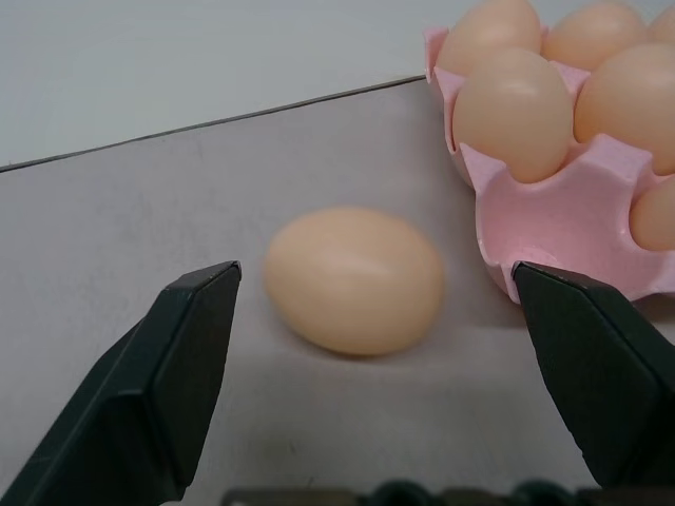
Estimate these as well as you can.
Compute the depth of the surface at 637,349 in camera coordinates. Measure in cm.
6.3

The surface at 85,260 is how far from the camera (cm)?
13.6

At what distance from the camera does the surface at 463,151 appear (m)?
0.133

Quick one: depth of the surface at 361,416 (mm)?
112

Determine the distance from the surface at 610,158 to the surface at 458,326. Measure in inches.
2.8

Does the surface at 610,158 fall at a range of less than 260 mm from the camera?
Yes.

